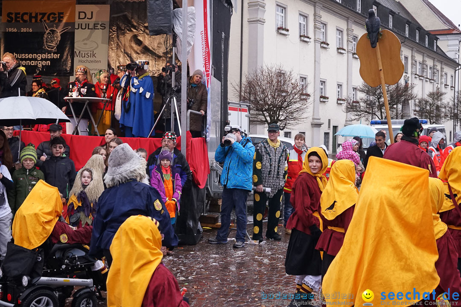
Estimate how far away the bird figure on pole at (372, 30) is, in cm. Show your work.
Edge pixels: (373, 9), (373, 48)
Actual size: about 39.0 cm
Size in pixels = 48 - 9 = 39 px
Focal length: about 520 px
Depth = focal length * actual size / size in pixels = 520 * 39.0 / 39 = 520.0 cm
